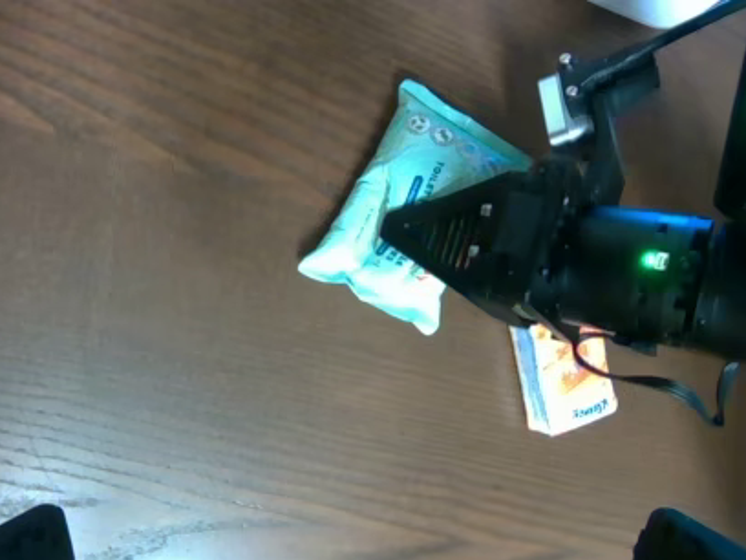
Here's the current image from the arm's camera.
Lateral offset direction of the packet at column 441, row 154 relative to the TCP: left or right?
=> right
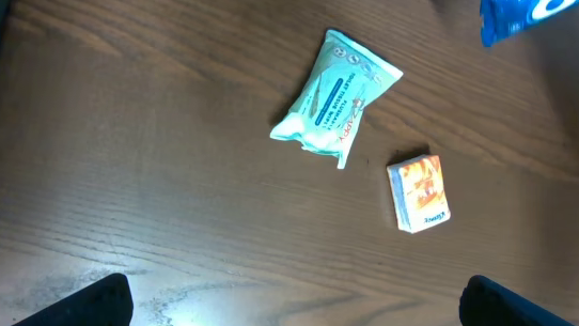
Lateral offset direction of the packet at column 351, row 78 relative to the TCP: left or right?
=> right
